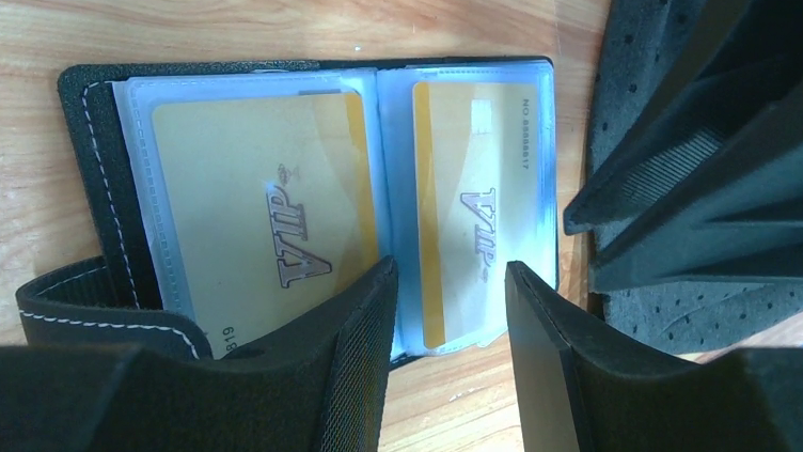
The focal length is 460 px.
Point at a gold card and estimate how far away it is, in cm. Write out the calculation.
Pixel: (265, 155)
Edge pixels: (177, 234), (371, 193)
Span in the image = √((371 − 177)² + (234 − 193)²) = 198 px
Real span ≈ 5.1 cm
Distance from the camera = focal length × real span / span in the image = 460 × 5.1 / 198 = 11.8 cm
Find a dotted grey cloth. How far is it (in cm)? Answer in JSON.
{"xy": [687, 317], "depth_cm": 28.8}
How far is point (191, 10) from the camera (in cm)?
11.1
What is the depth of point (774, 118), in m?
0.117
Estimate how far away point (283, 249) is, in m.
0.123
